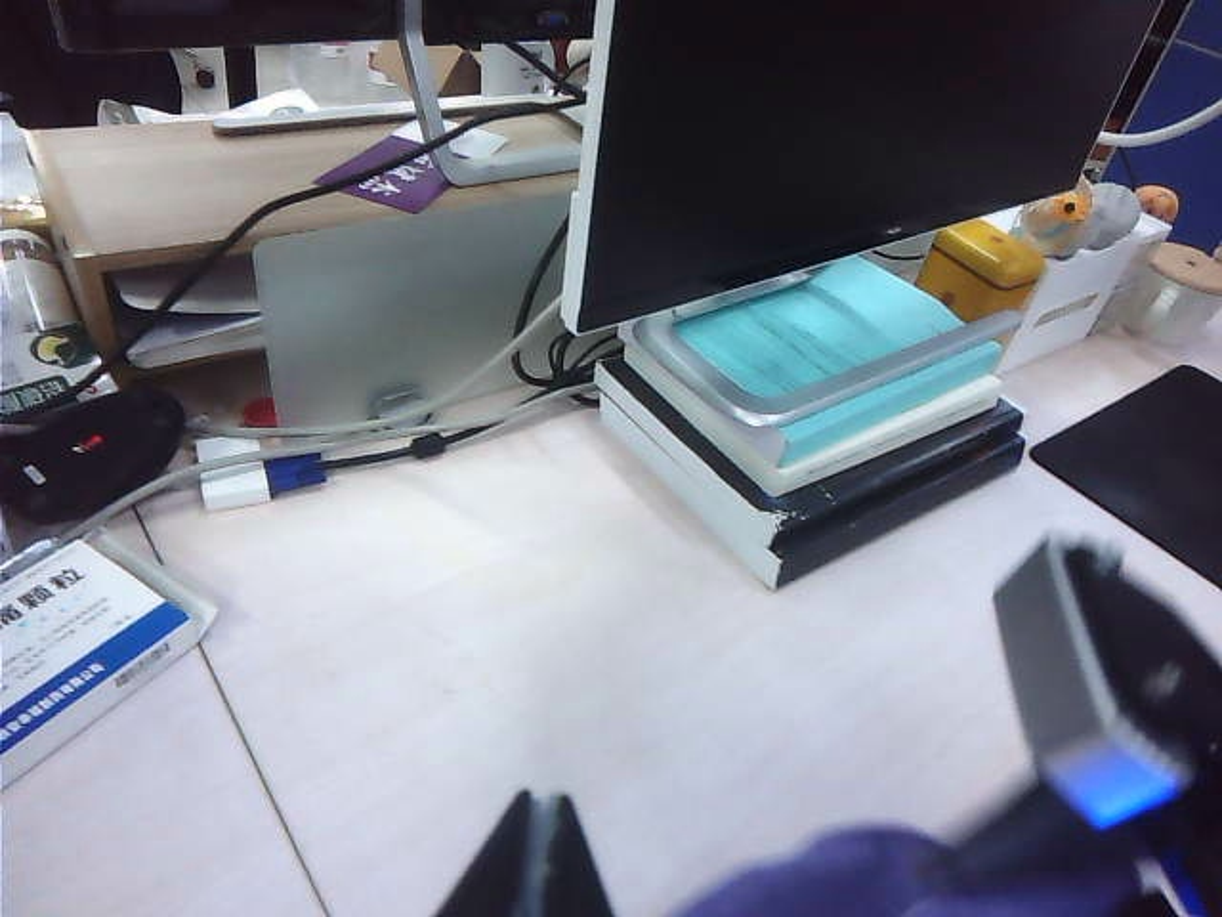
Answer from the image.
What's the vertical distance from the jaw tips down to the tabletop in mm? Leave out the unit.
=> 334
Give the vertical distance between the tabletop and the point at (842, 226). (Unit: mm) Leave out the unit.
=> 203
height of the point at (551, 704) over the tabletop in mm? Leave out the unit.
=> 0
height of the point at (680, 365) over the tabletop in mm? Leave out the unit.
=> 99
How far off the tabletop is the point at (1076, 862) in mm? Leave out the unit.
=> 185
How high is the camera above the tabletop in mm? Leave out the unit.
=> 425
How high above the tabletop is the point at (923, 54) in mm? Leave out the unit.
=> 305
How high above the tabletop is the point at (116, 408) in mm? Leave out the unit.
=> 50
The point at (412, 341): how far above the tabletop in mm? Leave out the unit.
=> 67
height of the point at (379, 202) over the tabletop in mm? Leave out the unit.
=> 133
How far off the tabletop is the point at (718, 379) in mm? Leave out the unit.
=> 103
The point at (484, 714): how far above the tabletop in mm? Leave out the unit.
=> 0
